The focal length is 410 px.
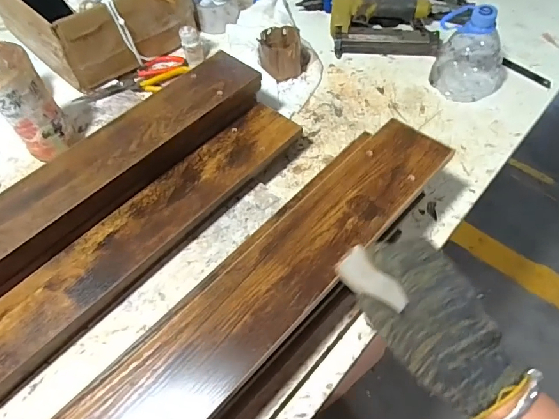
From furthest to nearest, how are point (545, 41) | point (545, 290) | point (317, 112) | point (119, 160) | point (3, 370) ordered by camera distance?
point (545, 290)
point (545, 41)
point (317, 112)
point (119, 160)
point (3, 370)

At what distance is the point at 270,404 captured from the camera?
0.408 m

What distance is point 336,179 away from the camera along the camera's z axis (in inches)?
17.74

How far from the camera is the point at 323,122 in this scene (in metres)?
0.645

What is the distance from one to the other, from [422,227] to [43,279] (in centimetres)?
46.5

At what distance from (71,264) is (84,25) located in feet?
1.255

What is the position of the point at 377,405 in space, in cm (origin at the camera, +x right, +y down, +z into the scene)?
(28.4, 56.9, 117.3)

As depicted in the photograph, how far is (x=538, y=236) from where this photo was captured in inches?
65.12

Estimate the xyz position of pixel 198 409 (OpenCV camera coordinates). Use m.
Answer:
(-0.067, 0.164, 0.333)

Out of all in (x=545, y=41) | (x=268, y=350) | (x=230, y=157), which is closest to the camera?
(x=268, y=350)

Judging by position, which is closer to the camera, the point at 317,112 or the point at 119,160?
the point at 119,160

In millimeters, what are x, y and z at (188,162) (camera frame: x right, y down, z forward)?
(-124, -64, 552)

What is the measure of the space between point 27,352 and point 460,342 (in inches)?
16.27

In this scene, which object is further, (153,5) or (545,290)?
(545,290)

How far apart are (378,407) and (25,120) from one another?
112.5cm

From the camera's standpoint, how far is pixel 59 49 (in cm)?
63.4

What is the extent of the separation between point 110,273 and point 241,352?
196mm

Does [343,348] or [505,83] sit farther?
[505,83]

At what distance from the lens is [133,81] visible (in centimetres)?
71.2

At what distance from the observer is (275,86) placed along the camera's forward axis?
2.221 feet

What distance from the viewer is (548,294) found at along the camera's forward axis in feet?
4.389

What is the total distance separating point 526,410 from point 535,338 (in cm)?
137.3

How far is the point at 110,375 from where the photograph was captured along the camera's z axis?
352 mm
